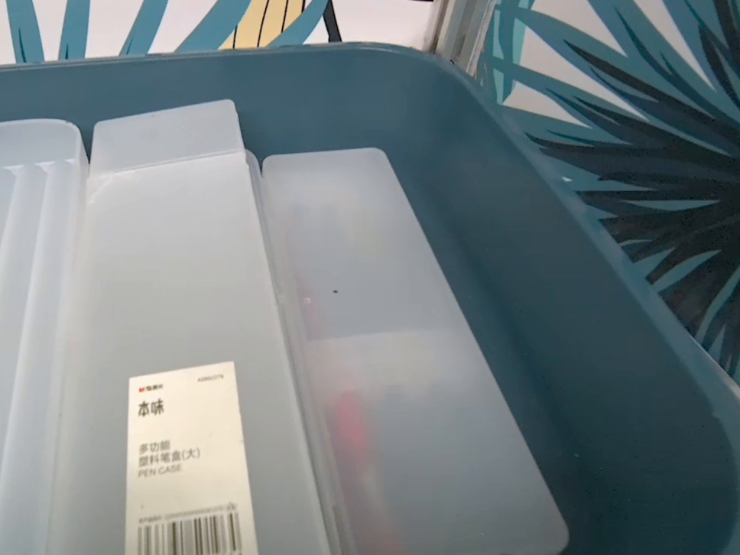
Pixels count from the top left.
Of the pair the surface at column 592, row 371 and the surface at column 683, row 412, the one farther out is the surface at column 592, row 371.
The camera sees the labelled white case at column 176, row 353 at a depth of 6.1 inches.
From the camera, the surface at column 14, row 141 is more distant than the surface at column 264, row 367 by 2.4 inches.
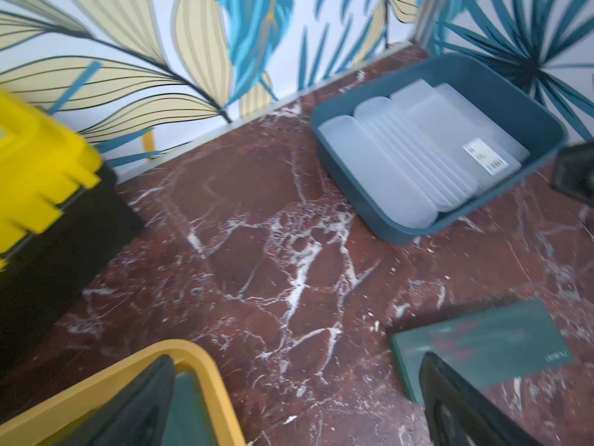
Of the pair the surface at column 285, row 299 and the surface at column 462, row 138, the one farther out is the surface at column 462, row 138.
The camera sees the surface at column 106, row 245 at a depth of 13.0 inches.
